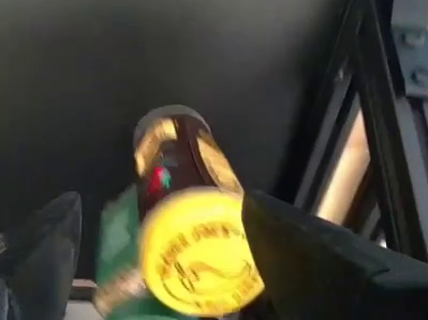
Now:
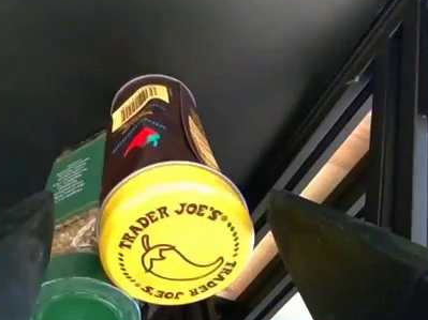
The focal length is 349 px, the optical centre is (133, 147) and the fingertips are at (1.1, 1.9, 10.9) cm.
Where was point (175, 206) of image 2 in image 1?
[192, 234]
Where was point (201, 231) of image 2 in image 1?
[221, 248]
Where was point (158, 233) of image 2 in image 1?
[186, 257]
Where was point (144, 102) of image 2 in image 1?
[155, 139]
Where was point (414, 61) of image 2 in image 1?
[380, 49]
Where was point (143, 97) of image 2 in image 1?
[154, 135]
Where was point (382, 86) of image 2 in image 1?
[362, 77]
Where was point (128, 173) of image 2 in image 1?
[150, 207]
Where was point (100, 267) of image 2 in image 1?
[153, 297]
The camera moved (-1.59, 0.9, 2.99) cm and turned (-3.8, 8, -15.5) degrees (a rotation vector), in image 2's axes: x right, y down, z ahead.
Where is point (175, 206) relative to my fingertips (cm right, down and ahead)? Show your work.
Same point in image 1: (192, 234)
Lens distortion: small
Without the rotation = (192, 234) rotated by (3.8, -8, 15.5) degrees = (121, 215)
Shift in x = 121 - 175 = -54 px
Pixels from centre = 121 - 133 = -12 px
Depth = (focal length * move right - pixels from centre * move ahead) / shift = (349 * (-1.59) - (-12) * 2.99) / (-54) = (-554.91 - (-35.88)) / (-54) = -519.03 / (-54) = 9.6 cm
Right of the camera = (x - centre x) * depth / focal length = (175 - 133) * 9.6 / 349 = 1.2 cm
Down from the camera = (y - centre y) * depth / focal length = (206 - 147) * 9.6 / 349 = 1.6 cm
From the fingertips = (right, down, depth) - fingertips = (1.2, 1.6, 9.6) - (1.1, 1.9, 10.9) = (0.1, -0.3, -1.3) cm
Between the fingers? yes
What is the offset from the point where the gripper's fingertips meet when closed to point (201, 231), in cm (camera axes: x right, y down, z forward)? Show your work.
Same point in image 1: (221, 248)
Lens distortion: small
Without the rotation = (221, 248) rotated by (3.8, -8, 15.5) degrees = (144, 234)
Shift in x = 144 - 201 = -57 px
Pixels from centre = 144 - 133 = 11 px
Depth = (focal length * move right - pixels from centre * move ahead) / shift = (349 * (-1.59) - 11 * 2.99) / (-57) = (-554.91 - 32.89) / (-57) = -587.8 / (-57) = 10.3 cm
Right of the camera = (x - centre x) * depth / focal length = (201 - 133) * 10.3 / 349 = 2.0 cm
Down from the camera = (y - centre y) * depth / focal length = (231 - 147) * 10.3 / 349 = 2.5 cm
From the fingertips = (right, down, depth) - fingertips = (2.0, 2.5, 10.3) - (1.1, 1.9, 10.9) = (0.9, 0.6, -0.6) cm
Between the fingers? yes
